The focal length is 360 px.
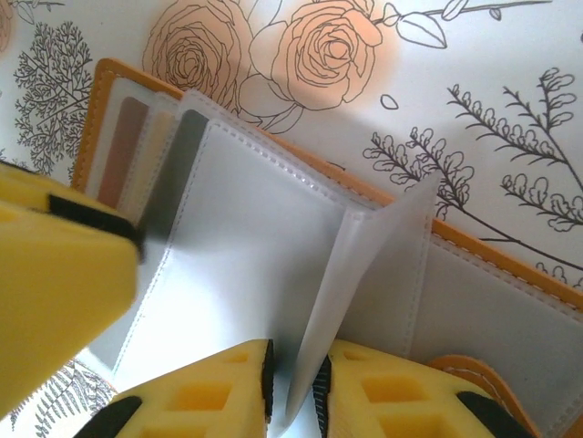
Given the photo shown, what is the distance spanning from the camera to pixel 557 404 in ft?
0.237

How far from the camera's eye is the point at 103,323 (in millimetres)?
71

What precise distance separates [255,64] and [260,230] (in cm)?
4.5

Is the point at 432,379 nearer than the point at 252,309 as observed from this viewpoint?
Yes

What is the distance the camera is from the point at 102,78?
10.6 cm

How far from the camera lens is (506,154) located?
0.073 metres

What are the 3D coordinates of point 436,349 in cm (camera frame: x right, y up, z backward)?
(3.2, -2.9, -7.9)

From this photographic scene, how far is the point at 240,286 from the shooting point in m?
0.091

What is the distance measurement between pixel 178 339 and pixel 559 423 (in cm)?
9.3

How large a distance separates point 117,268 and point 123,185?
4.0 centimetres

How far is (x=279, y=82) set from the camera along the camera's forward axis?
9.3 centimetres

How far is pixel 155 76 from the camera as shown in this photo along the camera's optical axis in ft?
0.361

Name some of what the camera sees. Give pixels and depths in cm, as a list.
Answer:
- upright pocket page (364,275): 8.0 cm

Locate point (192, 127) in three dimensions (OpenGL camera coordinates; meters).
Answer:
(-0.025, 0.023, -0.089)

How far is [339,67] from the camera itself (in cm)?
8.6

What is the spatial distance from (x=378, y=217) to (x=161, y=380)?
0.175 feet

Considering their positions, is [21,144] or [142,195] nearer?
[142,195]

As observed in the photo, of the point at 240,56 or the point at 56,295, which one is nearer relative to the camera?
the point at 56,295
